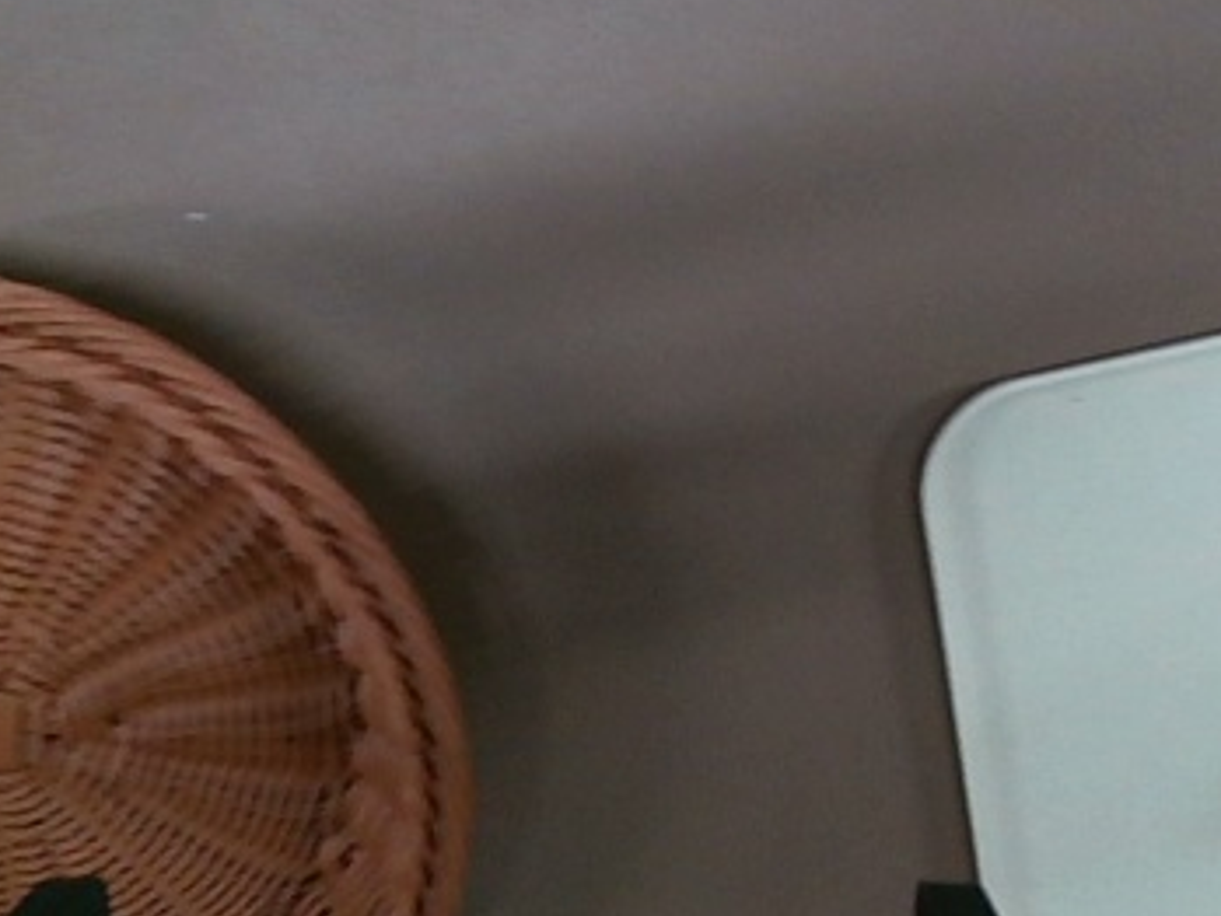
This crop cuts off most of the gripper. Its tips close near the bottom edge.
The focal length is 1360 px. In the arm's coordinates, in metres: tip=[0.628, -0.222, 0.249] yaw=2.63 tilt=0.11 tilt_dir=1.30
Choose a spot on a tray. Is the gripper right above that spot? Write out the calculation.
Tray: at (1177, 662)
Going straight down, the gripper lands at: (555, 419)
Gap right in the image ≈ 0.194 m
Gap up in the image ≈ -0.084 m
Image right, in the arm's axes = (cos(yaw), sin(yaw)) = (cos(2.63), sin(2.63)) = (-0.872, 0.490)
Image up, in the arm's axes = (-sin(yaw), cos(yaw)) = (-0.490, -0.872)
Move = gap right × image right + gap up × image up = 0.194 × (-0.872, 0.490) + (-0.084) × (-0.490, -0.872) = (-0.128, 0.168) m
Target = tip + move = (0.628, -0.222) + (-0.128, 0.168) = (0.500, -0.054) m
Distance to move = √((-0.128)² + 0.168²) = 0.211 m
Lined up (within 0.02 m)? 0.211 ≥ 0.02, so no
